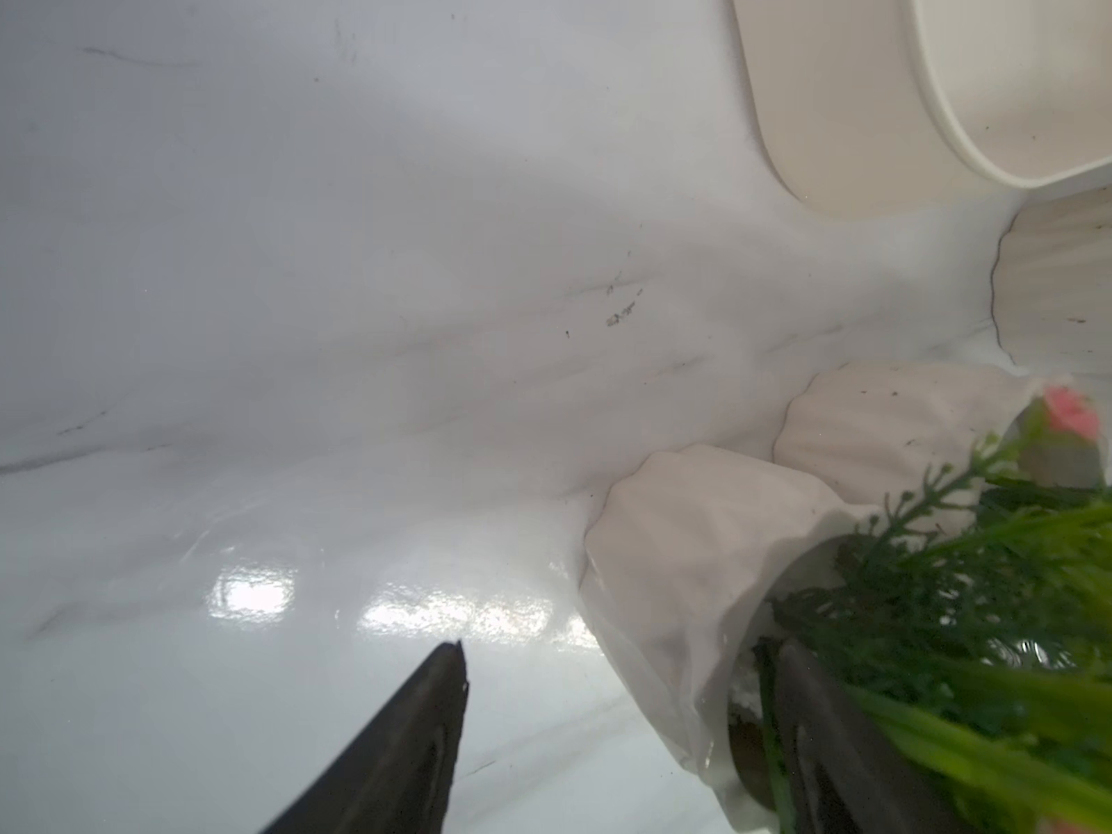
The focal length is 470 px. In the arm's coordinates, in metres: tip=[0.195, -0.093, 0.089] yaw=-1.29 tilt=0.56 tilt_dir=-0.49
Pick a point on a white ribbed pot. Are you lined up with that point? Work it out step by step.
White ribbed pot: at (1108, 302)
Spot straight below the gripper: (533, 539)
Error right in the image ≈ 0.264 m
Error up in the image ≈ 0.085 m
Image right, in the arm's axes = (cos(yaw), sin(yaw)) = (cos(-1.29), sin(-1.29)) = (0.277, -0.961)
Image up, in the arm's axes = (-sin(yaw), cos(yaw)) = (0.961, 0.277)
Move = error right × image right + error up × image up = 0.264 × (0.277, -0.961) + 0.085 × (0.961, 0.277) = (0.155, -0.230) m
Target = tip + move = (0.195, -0.093) + (0.155, -0.230) = (0.350, -0.323) m
Distance to move = √(0.155² + (-0.230)²) = 0.277 m
Lined up (within 0.02 m)? 0.277 ≥ 0.02, so no
